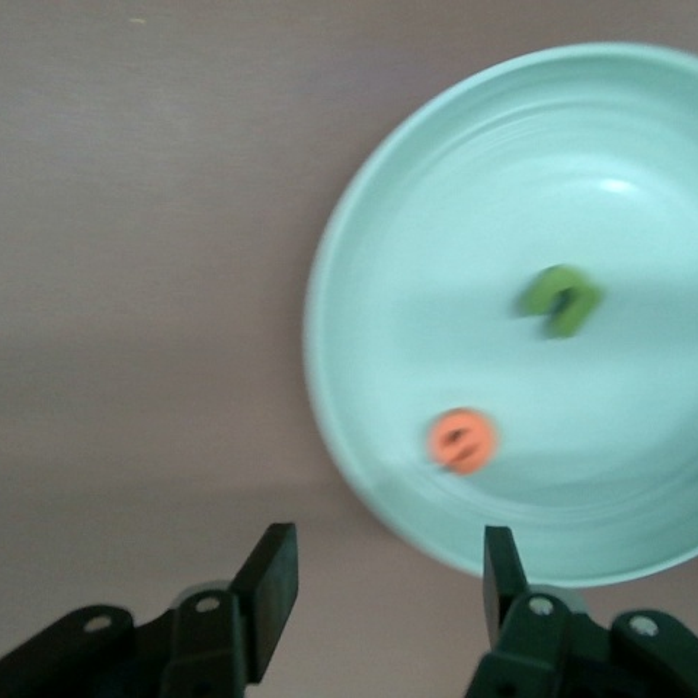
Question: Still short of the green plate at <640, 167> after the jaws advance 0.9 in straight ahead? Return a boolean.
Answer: True

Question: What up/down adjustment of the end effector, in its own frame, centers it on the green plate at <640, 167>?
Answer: 4.8 in up.

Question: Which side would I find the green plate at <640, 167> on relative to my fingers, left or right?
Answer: Right.

